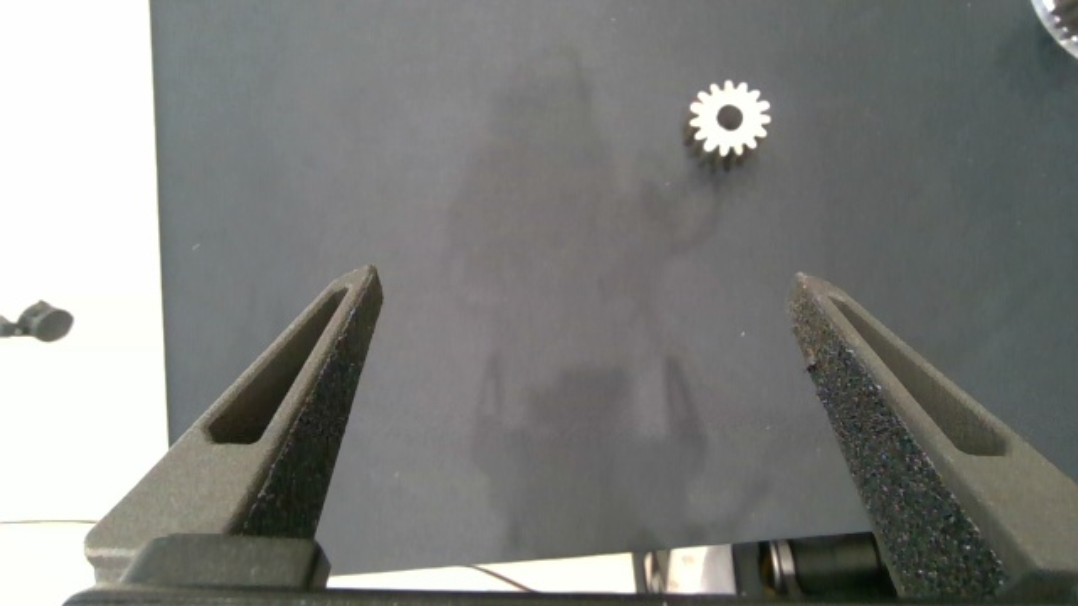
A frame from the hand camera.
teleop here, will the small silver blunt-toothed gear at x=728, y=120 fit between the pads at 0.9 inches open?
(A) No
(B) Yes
A
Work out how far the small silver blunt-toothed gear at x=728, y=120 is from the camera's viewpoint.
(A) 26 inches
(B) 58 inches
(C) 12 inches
C
